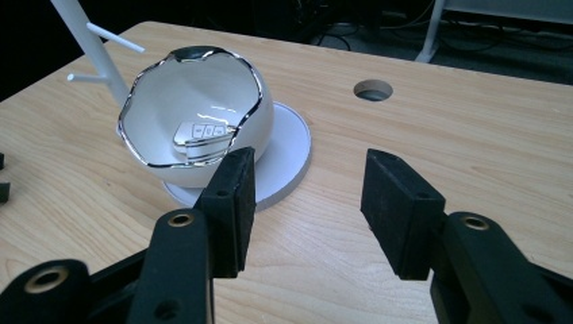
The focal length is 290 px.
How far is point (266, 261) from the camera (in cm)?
24.6
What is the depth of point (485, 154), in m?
0.293
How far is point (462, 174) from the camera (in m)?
0.280
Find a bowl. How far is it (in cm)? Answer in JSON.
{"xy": [197, 114], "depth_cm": 31.9}
